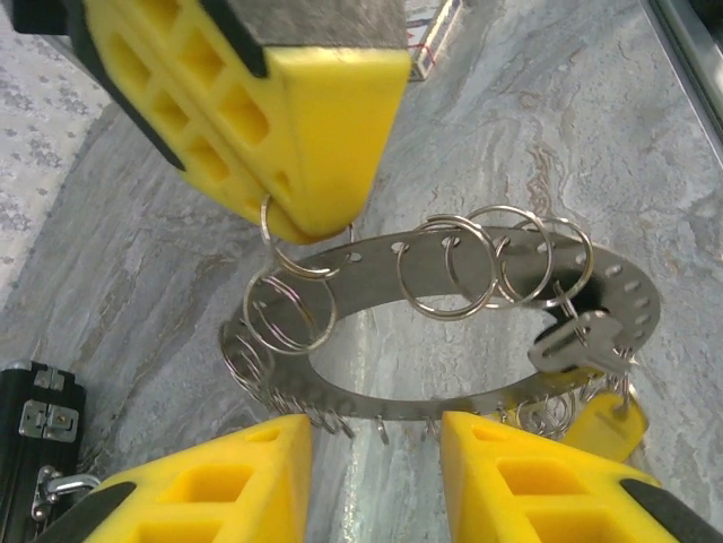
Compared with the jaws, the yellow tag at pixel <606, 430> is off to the right.
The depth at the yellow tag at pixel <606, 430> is 177 millimeters.
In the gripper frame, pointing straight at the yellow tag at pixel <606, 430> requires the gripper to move down.
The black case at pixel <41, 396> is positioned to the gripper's left.
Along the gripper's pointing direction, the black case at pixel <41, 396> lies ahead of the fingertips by 191 millimeters.
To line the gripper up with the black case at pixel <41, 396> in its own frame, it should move 254 millimeters to the left and 159 millimeters down.
